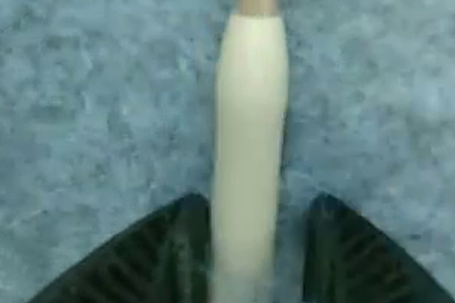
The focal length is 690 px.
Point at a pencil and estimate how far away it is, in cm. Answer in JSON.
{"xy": [253, 104], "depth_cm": 9.9}
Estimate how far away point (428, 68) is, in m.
0.108
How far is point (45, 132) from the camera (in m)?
0.114
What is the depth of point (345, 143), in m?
0.114
